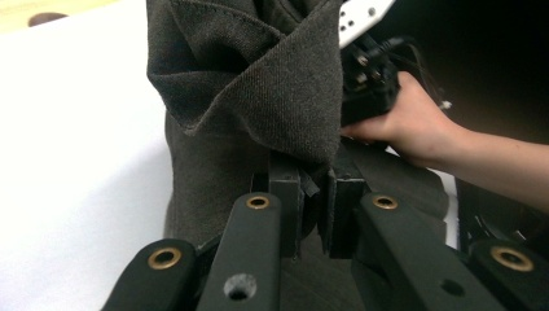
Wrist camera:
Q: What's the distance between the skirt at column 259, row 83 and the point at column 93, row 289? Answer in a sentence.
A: Between the skirt at column 259, row 83 and the point at column 93, row 289, the distance is 188 mm.
